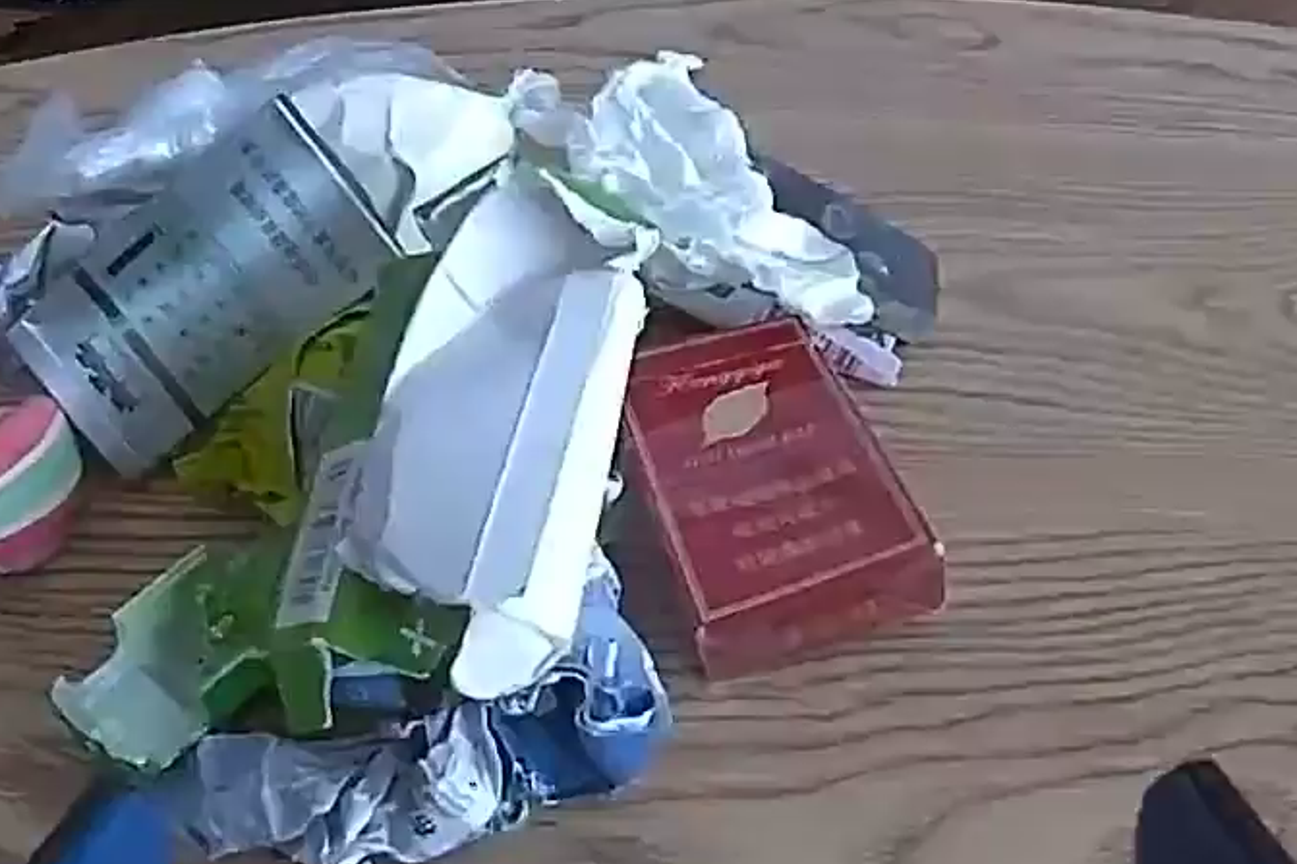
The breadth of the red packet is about 6 centimetres.
